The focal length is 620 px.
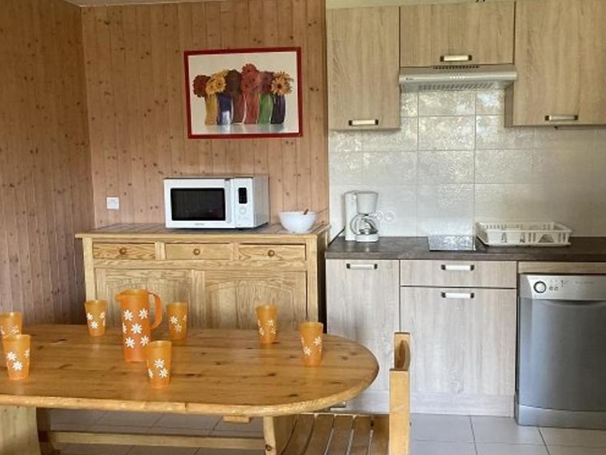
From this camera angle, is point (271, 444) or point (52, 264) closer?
point (271, 444)

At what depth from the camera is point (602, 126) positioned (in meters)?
3.36

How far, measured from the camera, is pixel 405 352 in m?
1.80

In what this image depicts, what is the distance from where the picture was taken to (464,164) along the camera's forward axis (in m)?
3.54

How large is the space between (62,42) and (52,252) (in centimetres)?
124

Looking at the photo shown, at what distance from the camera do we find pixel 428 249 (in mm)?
3141

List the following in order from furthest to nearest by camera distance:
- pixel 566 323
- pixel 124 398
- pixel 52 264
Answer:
pixel 52 264
pixel 566 323
pixel 124 398

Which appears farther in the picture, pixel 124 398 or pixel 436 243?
pixel 436 243

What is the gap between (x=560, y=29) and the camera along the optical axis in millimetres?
3061

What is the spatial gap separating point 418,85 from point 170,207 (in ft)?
5.00

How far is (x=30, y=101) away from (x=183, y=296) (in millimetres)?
1338

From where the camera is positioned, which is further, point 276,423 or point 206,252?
point 206,252

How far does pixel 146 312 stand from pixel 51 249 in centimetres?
193

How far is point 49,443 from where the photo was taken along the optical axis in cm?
269

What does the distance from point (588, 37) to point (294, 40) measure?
5.26ft

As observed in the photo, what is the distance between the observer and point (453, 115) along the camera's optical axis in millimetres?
3511

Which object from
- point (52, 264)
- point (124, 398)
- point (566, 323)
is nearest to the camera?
point (124, 398)

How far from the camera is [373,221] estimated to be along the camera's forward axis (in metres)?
3.49

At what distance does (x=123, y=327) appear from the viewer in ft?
6.26

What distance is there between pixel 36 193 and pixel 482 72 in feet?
8.05

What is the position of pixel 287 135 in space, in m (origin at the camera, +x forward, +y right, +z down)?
(3.71, -0.09, -0.55)

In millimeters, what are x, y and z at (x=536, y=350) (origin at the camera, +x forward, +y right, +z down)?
(2973, 1131, 597)

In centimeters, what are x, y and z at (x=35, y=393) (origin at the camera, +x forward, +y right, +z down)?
(167, -71, 44)
